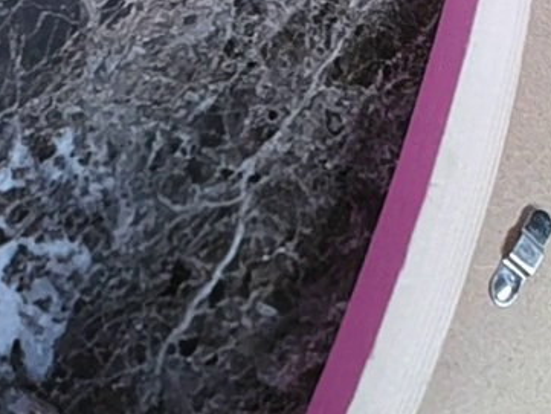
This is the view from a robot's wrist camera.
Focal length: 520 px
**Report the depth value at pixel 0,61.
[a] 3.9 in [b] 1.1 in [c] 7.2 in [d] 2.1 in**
a

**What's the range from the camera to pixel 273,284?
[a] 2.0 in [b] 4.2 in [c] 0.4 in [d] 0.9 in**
b

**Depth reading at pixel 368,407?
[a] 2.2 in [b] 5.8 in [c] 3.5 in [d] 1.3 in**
c

